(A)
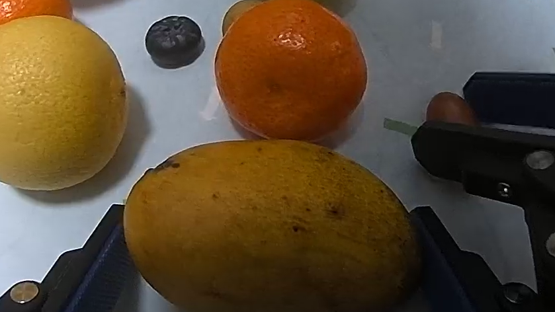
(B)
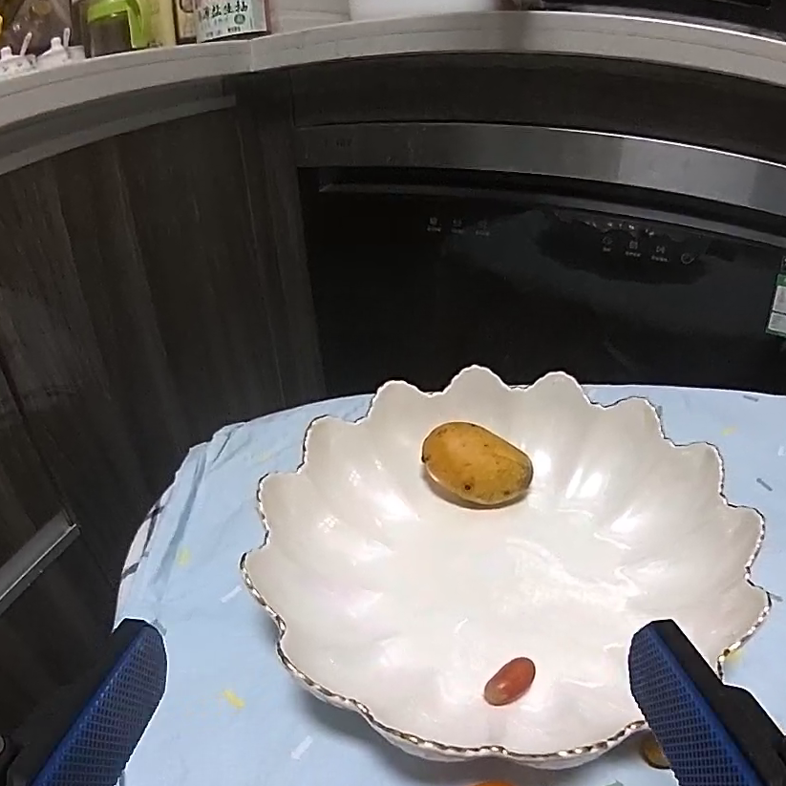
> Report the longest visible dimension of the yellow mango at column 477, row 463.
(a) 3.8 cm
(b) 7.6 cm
(b)
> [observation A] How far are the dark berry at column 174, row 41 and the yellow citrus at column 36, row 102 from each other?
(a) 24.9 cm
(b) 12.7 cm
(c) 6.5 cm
(c)
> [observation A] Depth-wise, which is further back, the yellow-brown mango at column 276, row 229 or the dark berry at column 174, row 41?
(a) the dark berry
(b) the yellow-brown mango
(a)
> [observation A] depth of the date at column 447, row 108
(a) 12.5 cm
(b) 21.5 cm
(a)
